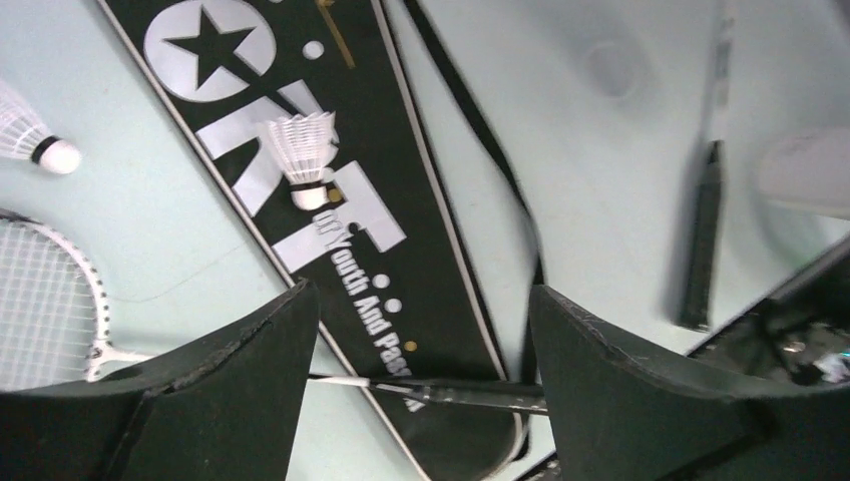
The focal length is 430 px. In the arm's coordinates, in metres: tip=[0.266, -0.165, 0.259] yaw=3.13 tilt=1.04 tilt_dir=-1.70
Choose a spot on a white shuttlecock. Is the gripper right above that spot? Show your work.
White shuttlecock: pixel (30, 144)
Where the gripper would land: (373, 300)
Offset right in the picture ~ -0.262 m
Offset up in the picture ~ 0.118 m
Picture right, in the arm's axes = (cos(yaw), sin(yaw)) = (cos(3.13), sin(3.13)) = (-1.000, 0.012)
Picture up, in the arm's axes = (-sin(yaw), cos(yaw)) = (-0.012, -1.000)
Move = offset right * picture right + offset up * picture up = -0.262 * (-1.000, 0.012) + 0.118 * (-0.012, -1.000) = (0.261, -0.121) m
New position = tip + move = (0.266, -0.165) + (0.261, -0.121) = (0.527, -0.286) m
Distance to move = sqrt(0.261**2 + (-0.121)**2) = 0.288 m
Lined up (within 0.02 m)? 0.288 >= 0.02, so no
